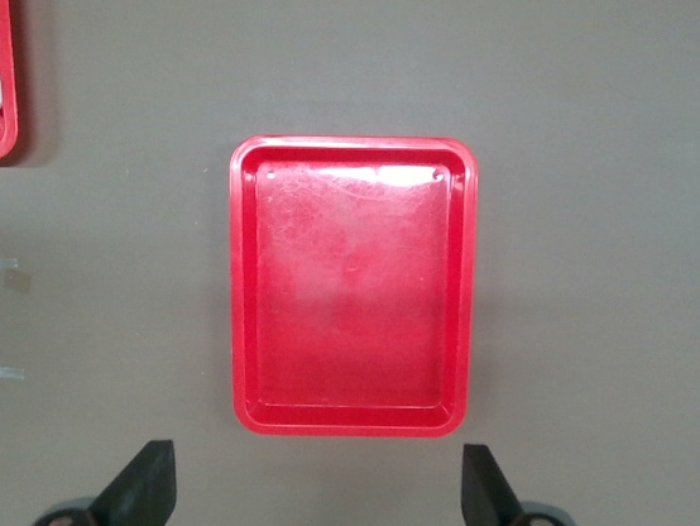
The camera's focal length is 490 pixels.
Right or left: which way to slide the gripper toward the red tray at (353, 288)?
Right.

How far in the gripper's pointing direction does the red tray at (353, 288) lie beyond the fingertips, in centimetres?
40.3 centimetres.

